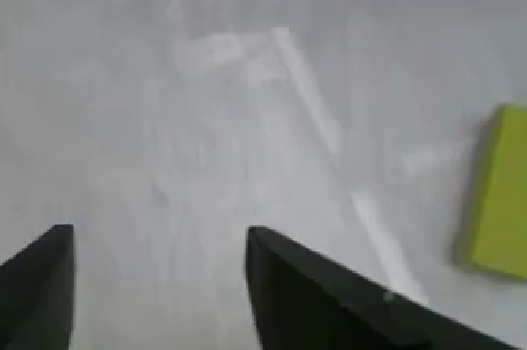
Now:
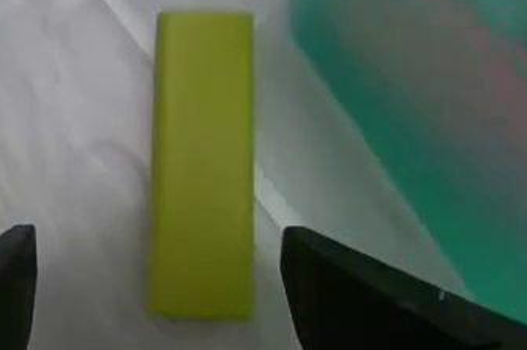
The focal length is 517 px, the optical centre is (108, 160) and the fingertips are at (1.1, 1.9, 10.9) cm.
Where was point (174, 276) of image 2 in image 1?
[488, 252]
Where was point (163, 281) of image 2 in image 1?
[480, 253]
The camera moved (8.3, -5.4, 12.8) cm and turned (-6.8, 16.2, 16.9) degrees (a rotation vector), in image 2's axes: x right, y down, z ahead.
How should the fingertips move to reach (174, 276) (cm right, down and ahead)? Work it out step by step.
Match in image 1: (488, 252)
Lens distortion: small
Without the rotation = (488, 252) rotated by (6.8, -16.2, -16.9) degrees = (298, 104)
Shift in y = 104 - 276 = -172 px
Pixels from centre = 104 - 160 = -56 px
Depth = (focal length * move down - pixels from centre * move ahead) / shift = (517 * (-5.4) - (-56) * 12.8) / (-172) = (-2791.8 - (-716.8)) / (-172) = -2075 / (-172) = 12.1 cm
Right of the camera = (x - centre x) * depth / focal length = (174 - 108) * 12.1 / 517 = 1.5 cm
Down from the camera = (y - centre y) * depth / focal length = (276 - 160) * 12.1 / 517 = 2.7 cm
Offset = (right, down, depth) - fingertips = (1.5, 2.7, 12.1) - (1.1, 1.9, 10.9) = (0.4, 0.8, 1.2) cm
Is that point where the fingertips would close? maybe
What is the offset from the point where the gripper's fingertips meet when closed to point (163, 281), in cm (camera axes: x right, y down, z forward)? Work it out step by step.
Match in image 1: (480, 253)
Lens distortion: small
Without the rotation = (480, 253) rotated by (6.8, -16.2, -16.9) degrees = (293, 106)
Shift in y = 106 - 281 = -175 px
Pixels from centre = 106 - 160 = -54 px
Depth = (focal length * move down - pixels from centre * move ahead) / shift = (517 * (-5.4) - (-54) * 12.8) / (-175) = (-2791.8 - (-691.2)) / (-175) = -2100.6 / (-175) = 12.0 cm
Right of the camera = (x - centre x) * depth / focal length = (163 - 108) * 12.0 / 517 = 1.3 cm
Down from the camera = (y - centre y) * depth / focal length = (281 - 160) * 12.0 / 517 = 2.8 cm
Offset = (right, down, depth) - fingertips = (1.3, 2.8, 12.0) - (1.1, 1.9, 10.9) = (0.2, 0.9, 1.1) cm
Is that point where the fingertips would close? maybe
